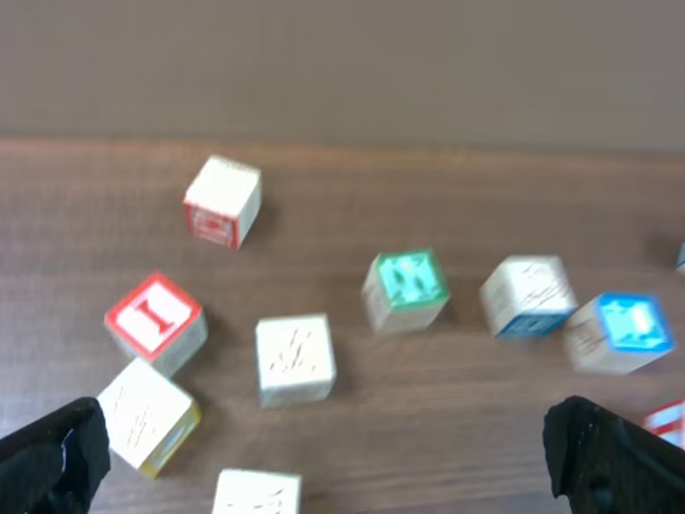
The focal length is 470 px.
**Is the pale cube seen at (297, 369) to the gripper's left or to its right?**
Left.

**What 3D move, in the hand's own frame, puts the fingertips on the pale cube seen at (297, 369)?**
Left by 0.6 inches, down by 2.2 inches, forward by 3.3 inches.

